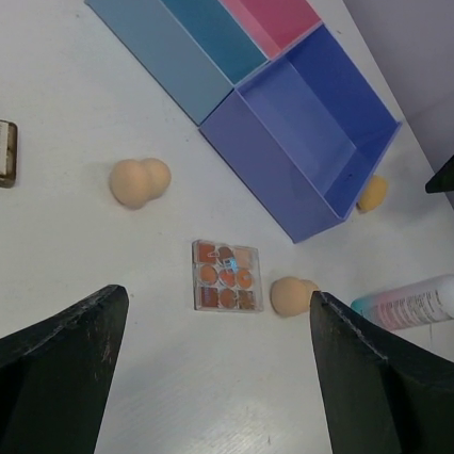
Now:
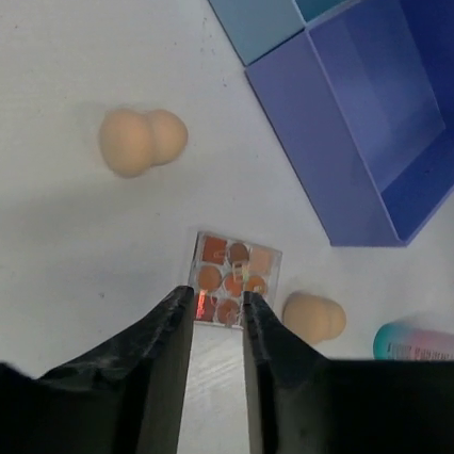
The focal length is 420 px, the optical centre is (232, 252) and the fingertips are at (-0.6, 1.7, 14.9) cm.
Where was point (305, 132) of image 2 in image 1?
[252, 160]
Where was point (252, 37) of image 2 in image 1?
[198, 104]
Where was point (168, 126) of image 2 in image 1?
[158, 167]
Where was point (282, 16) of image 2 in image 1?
[217, 84]
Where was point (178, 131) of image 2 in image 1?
[165, 171]
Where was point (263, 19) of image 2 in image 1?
[205, 90]
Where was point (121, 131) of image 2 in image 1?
[129, 172]
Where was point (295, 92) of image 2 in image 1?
[238, 133]
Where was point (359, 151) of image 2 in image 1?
[293, 161]
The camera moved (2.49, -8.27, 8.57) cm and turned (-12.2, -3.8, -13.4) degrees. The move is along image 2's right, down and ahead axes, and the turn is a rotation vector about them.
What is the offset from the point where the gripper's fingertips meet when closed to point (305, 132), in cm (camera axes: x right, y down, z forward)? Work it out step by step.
Same point in image 1: (252, 160)
Lens distortion: small
With the camera's turn undone = (252, 160) rotated by (12.2, 3.8, 13.4) degrees = (316, 71)
Shift in y = 71 - 132 = -61 px
Pixels from centre = 71 - 252 = -181 px
Depth = (focal length * move down - pixels from centre * move ahead) / shift = (420 * (-8.27) - (-181) * 8.57) / (-61) = (-3473.4 - (-1551.17)) / (-61) = -1922.23 / (-61) = 31.5 cm
Right of the camera = (x - centre x) * depth / focal length = (305 - 232) * 31.5 / 420 = 5.5 cm
Down from the camera = (y - centre y) * depth / focal length = (132 - 252) * 31.5 / 420 = -9.0 cm
From the fingertips = (right, down, depth) - fingertips = (5.5, -9.0, 31.5) - (-0.6, 1.7, 14.9) = (6.1, -10.7, 16.6) cm
Is that point where the fingertips would close? no
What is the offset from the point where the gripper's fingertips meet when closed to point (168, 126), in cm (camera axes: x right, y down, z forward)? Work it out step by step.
Same point in image 1: (158, 167)
Lens distortion: small
With the camera's turn undone = (158, 167) rotated by (12.2, 3.8, 13.4) degrees = (216, 57)
Shift in y = 57 - 126 = -69 px
Pixels from centre = 57 - 252 = -195 px
Depth = (focal length * move down - pixels from centre * move ahead) / shift = (420 * (-8.27) - (-195) * 8.57) / (-69) = (-3473.4 - (-1671.15)) / (-69) = -1802.25 / (-69) = 26.1 cm
Right of the camera = (x - centre x) * depth / focal length = (168 - 232) * 26.1 / 420 = -4.0 cm
Down from the camera = (y - centre y) * depth / focal length = (126 - 252) * 26.1 / 420 = -7.8 cm
From the fingertips = (right, down, depth) - fingertips = (-4.0, -7.8, 26.1) - (-0.6, 1.7, 14.9) = (-3.4, -9.5, 11.2) cm
Is that point where the fingertips would close? no
